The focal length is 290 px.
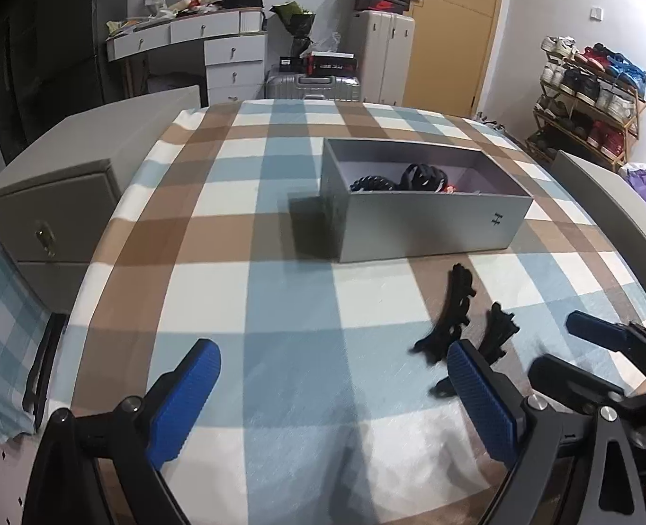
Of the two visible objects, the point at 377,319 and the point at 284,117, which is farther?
the point at 284,117

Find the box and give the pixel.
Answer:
(428, 230)

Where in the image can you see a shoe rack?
(589, 96)

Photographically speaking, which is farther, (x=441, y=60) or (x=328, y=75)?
(x=441, y=60)

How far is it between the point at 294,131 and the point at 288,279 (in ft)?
0.965

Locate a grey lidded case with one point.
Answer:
(58, 220)

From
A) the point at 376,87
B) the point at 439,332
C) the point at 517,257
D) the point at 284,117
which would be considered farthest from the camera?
the point at 376,87

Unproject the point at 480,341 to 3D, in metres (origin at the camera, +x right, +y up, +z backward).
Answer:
(0.113, -0.057, -0.183)

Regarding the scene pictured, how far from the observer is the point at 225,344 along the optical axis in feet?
0.565

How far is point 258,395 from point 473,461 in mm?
133

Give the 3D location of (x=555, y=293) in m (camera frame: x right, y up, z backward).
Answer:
(0.228, -0.031, -0.218)

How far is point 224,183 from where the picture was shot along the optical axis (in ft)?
0.994

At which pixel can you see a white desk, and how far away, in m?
(219, 44), 1.181 m

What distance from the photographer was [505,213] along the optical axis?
219 mm

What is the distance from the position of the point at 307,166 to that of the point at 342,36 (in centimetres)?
191.0

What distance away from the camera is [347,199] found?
0.186 m

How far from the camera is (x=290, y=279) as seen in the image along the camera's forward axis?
0.699 feet

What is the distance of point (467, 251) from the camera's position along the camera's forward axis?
24.6 centimetres

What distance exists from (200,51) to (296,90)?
91.3cm

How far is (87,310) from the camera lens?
17.3 cm

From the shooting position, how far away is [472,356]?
0.091 metres

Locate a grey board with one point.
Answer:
(617, 220)
